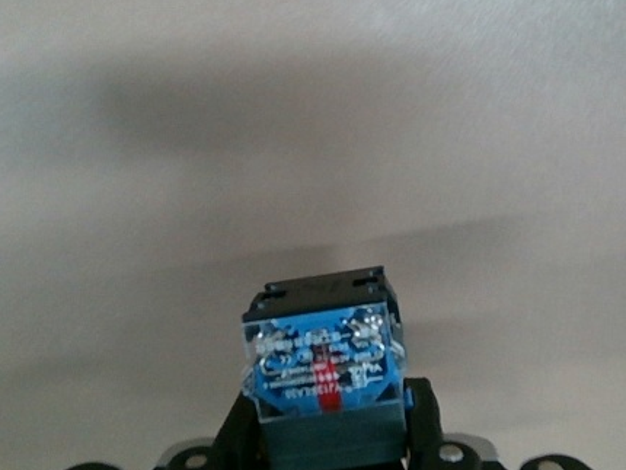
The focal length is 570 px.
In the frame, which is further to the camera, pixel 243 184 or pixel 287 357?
pixel 243 184

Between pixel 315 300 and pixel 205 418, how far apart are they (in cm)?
9.0

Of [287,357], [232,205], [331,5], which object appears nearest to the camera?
[287,357]

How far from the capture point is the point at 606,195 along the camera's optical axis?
0.550 feet

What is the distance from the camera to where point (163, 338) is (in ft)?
0.64

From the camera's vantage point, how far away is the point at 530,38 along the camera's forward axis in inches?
6.12

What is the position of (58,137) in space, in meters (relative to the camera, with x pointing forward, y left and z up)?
(0.177, 0.076, 0.030)

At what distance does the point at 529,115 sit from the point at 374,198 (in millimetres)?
53

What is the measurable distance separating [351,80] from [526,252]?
0.08 m

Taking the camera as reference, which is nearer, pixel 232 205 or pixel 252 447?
pixel 252 447

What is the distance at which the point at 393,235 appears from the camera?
17.8 cm

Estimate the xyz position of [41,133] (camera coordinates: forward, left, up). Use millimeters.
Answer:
(177, 81, 31)

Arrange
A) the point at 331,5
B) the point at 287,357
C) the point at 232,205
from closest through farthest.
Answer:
the point at 287,357 < the point at 331,5 < the point at 232,205

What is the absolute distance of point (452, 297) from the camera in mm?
182

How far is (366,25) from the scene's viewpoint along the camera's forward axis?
159 mm

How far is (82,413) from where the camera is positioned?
0.21 metres

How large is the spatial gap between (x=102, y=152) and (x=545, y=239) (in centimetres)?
14.0

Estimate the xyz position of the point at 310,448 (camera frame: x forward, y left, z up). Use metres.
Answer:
(0.133, 0.000, -0.049)

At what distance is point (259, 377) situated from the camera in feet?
0.44

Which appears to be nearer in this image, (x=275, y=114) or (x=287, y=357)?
(x=287, y=357)

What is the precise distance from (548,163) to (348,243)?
6.7 centimetres

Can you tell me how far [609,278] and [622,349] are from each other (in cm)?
2.7

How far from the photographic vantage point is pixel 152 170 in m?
0.18
